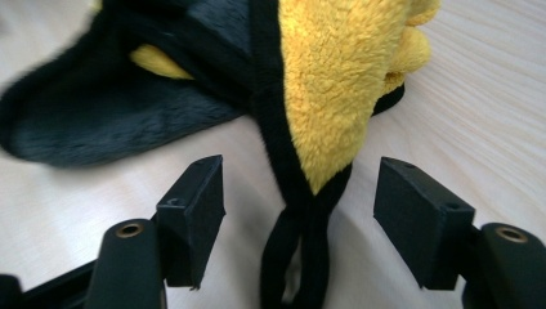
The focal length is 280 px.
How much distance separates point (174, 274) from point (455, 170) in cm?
12.8

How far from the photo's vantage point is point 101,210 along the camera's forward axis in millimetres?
119

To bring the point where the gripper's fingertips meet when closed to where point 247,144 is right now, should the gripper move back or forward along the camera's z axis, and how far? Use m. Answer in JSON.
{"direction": "forward", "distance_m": 0.025}

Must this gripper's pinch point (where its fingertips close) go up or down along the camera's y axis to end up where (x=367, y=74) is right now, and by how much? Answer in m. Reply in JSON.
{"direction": "up", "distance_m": 0.035}

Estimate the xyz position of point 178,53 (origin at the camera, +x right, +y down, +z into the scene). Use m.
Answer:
(-0.047, -0.051, 0.140)

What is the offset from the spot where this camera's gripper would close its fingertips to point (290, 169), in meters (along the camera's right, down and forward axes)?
(-0.003, -0.004, -0.024)

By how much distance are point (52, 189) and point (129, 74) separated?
68mm

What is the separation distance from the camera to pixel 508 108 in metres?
0.150

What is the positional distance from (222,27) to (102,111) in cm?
7.3

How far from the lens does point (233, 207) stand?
12.0 cm

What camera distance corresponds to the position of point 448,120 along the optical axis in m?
0.146

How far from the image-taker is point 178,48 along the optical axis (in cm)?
14.0

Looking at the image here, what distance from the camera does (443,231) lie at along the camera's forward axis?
0.209 feet

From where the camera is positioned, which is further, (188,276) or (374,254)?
(374,254)

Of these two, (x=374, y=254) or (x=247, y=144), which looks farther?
(x=247, y=144)

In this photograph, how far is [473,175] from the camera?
0.424 feet

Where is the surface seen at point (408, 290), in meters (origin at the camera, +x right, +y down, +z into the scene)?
(0.050, 0.050, 0.102)

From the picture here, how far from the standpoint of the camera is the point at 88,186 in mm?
125

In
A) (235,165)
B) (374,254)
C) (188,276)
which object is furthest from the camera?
(235,165)

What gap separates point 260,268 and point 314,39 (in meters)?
0.085

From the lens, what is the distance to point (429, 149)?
13.6 cm

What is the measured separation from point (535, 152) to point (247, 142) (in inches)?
5.54

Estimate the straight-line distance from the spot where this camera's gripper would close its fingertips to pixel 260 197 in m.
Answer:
0.020

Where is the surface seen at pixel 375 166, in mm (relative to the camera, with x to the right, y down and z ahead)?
(48, 5, 130)

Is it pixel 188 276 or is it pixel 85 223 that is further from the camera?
pixel 85 223

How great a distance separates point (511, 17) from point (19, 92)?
298 millimetres

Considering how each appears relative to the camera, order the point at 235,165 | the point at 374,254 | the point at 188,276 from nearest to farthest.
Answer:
the point at 188,276, the point at 374,254, the point at 235,165
